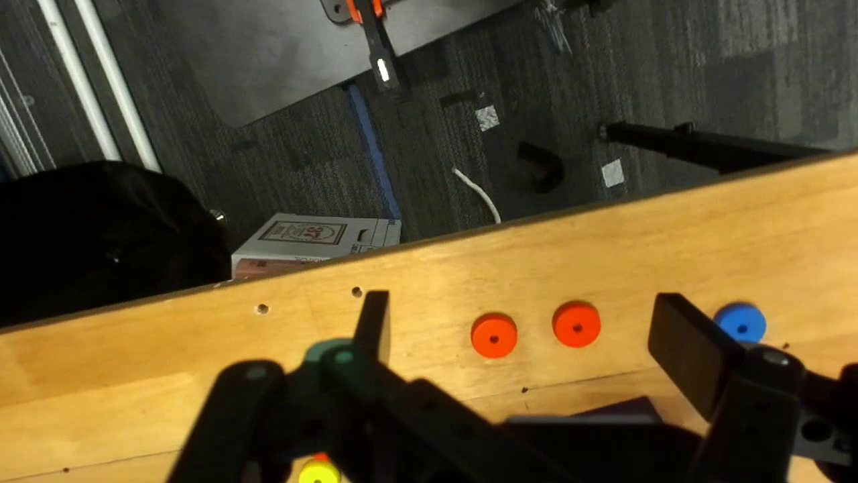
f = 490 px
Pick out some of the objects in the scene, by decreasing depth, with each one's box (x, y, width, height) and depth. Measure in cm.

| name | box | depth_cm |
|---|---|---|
| white pole | [75, 0, 87, 172] | 121.0 |
| white pole | [38, 0, 83, 161] | 120.9 |
| white cardboard box | [232, 213, 170, 65] | 111.4 |
| black bag | [0, 162, 231, 165] | 105.6 |
| black tripod | [600, 122, 230, 52] | 71.2 |
| gray metal plate | [160, 0, 362, 126] | 48.1 |

